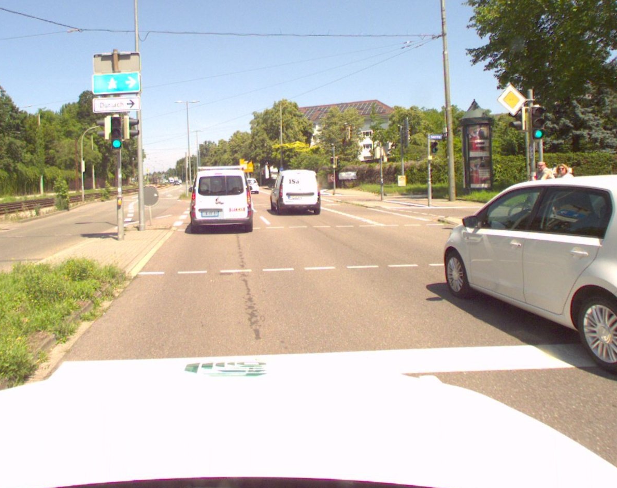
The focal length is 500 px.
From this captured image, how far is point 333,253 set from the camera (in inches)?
396

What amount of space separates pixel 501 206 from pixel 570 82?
25.4m

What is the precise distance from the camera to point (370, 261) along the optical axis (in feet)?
30.3

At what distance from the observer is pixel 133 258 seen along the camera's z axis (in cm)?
936

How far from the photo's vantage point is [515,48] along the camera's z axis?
29.0 meters

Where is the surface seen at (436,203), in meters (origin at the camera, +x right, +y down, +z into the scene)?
(6.24, -2.14, 27.06)

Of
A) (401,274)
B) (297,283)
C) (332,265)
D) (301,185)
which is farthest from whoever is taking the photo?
(301,185)

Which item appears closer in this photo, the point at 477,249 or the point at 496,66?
the point at 477,249

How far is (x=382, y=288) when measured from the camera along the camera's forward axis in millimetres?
7081

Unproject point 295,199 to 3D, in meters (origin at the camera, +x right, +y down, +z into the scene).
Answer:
(-0.63, -1.69, 19.31)

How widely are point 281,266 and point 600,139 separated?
4518 centimetres

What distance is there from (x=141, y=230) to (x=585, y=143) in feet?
153

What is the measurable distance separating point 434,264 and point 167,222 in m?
10.9

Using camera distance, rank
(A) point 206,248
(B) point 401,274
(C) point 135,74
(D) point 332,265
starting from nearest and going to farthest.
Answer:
(B) point 401,274 → (D) point 332,265 → (A) point 206,248 → (C) point 135,74

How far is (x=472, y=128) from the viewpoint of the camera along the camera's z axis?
29.0m

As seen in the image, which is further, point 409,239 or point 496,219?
point 409,239

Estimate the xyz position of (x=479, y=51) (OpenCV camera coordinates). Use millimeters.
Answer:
(10624, -12139, 33028)

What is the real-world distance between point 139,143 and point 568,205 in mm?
11890

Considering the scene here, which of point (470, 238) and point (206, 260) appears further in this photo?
point (206, 260)

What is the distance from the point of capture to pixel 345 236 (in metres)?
12.8

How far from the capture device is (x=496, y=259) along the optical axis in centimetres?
578

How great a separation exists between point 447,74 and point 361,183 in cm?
2255

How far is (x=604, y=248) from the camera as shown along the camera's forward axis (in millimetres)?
4325
